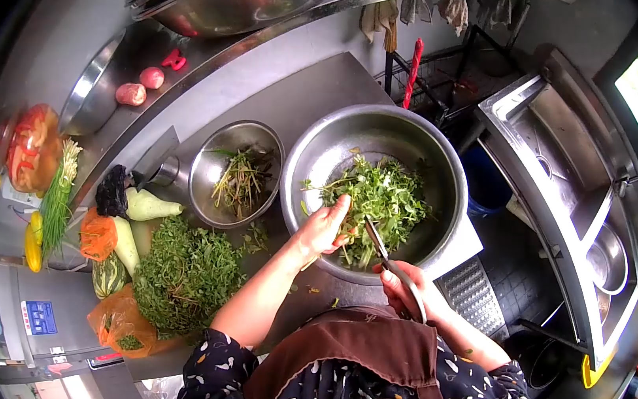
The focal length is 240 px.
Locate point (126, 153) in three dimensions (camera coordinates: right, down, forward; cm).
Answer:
(-66.3, -17.2, 63.2)

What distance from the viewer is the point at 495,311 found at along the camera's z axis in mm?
1127

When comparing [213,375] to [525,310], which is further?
[525,310]

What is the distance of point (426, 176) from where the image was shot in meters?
0.55

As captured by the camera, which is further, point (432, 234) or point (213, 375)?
point (432, 234)

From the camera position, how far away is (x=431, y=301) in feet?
0.97

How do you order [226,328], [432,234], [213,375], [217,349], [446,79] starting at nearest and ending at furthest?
1. [213,375]
2. [217,349]
3. [226,328]
4. [432,234]
5. [446,79]

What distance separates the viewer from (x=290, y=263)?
334mm

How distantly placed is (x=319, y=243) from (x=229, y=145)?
45.3 cm

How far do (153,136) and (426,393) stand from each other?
0.92 meters

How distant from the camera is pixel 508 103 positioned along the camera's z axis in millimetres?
580

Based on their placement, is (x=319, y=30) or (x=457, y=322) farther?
(x=319, y=30)

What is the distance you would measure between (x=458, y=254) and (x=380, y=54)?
0.76 meters

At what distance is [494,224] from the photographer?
3.735ft

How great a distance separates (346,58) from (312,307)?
76.7 centimetres

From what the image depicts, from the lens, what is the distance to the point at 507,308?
3.672 feet

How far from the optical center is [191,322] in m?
0.58

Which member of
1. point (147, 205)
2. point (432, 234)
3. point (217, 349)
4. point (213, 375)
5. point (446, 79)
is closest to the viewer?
point (213, 375)

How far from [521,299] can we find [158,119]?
7.076 ft

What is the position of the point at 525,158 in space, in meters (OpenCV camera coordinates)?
(0.615, -0.140, 0.526)

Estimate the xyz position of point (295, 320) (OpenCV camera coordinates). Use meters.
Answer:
(-0.060, 0.294, 0.542)

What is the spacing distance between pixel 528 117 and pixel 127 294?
5.579ft

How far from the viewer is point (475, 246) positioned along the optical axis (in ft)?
1.67
